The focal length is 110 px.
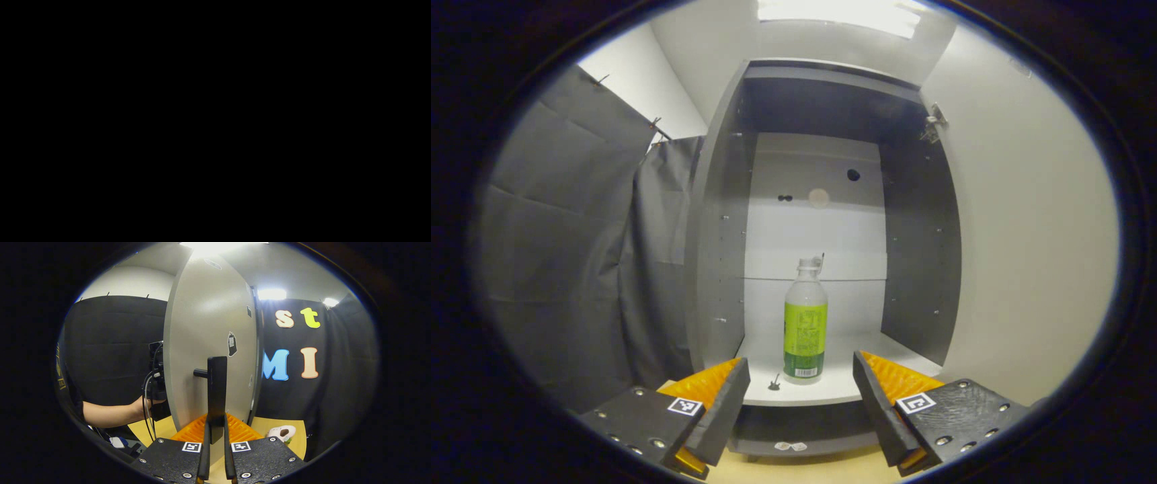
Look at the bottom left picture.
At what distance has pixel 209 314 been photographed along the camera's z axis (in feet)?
0.48

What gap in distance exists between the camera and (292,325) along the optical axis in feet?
2.62

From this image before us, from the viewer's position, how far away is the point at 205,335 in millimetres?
142

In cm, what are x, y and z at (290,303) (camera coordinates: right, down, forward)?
(84.9, -80.6, 80.3)

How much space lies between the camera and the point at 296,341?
2.547 ft

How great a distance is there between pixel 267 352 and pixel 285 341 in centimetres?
23.4

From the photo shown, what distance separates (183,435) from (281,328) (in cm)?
113.5

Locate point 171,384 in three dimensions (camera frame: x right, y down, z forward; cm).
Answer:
(-4.7, 2.3, 10.5)

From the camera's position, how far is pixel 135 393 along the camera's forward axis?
72.8 centimetres

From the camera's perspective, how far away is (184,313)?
0.11 meters

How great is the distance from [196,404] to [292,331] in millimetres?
1098

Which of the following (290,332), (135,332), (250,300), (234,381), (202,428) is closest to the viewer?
(202,428)

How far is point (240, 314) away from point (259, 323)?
16.0cm

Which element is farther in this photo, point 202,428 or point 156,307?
point 156,307

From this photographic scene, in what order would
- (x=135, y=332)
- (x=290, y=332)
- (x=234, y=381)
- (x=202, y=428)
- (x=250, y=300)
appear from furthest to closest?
(x=290, y=332), (x=135, y=332), (x=250, y=300), (x=234, y=381), (x=202, y=428)

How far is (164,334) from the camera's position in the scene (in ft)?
0.33

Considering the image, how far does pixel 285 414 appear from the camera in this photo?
0.75 meters

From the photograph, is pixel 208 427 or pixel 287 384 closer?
pixel 208 427

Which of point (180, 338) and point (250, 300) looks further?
point (250, 300)

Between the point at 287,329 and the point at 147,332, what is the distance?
129.8cm

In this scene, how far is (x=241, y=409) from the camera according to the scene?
1.051 feet

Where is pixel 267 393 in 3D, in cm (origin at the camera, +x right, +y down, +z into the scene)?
(45.6, 28.8, 85.4)

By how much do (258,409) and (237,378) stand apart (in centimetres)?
82.3
